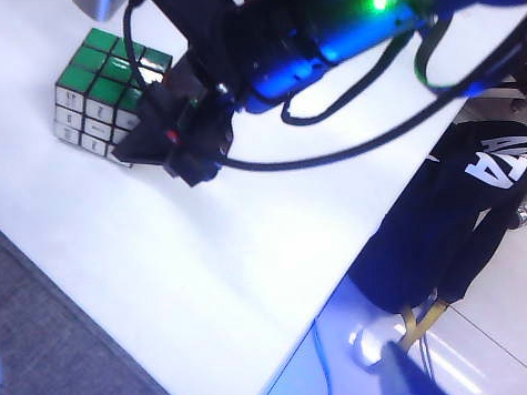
How far is the cube at (98, 94) in front of your fingers, counting only the direction they point in mm? Digits only.
216
Check whether the end effector's approach axis comes within 50 mm of the cube at (98, 94). Write 1 for yes and 0 for no.
0
